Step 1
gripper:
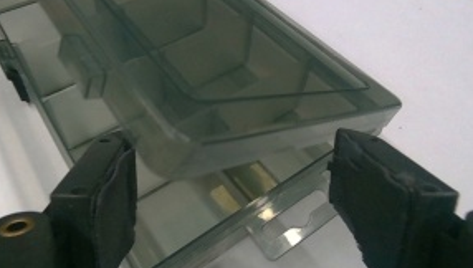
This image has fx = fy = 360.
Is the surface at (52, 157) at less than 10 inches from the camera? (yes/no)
yes
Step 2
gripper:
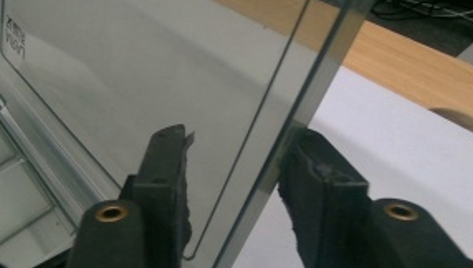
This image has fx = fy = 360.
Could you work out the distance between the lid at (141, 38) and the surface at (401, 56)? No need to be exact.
Just about 10 inches.
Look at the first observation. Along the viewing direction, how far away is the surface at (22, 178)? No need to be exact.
I'd estimate 7 inches.
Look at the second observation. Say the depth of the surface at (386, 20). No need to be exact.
I'd estimate 62 inches.
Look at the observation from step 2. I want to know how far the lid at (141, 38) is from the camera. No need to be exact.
It's 4 inches away.
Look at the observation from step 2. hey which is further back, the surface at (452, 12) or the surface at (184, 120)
The surface at (452, 12) lies farther out.
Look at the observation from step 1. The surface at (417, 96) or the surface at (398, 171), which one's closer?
The surface at (398, 171) is in front.
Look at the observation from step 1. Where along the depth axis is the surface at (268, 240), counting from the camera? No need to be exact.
Around 5 inches.
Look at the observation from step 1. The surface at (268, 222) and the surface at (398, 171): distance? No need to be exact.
Around 3 inches.
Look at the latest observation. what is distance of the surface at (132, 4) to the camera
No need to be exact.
Roughly 4 inches from the viewpoint.
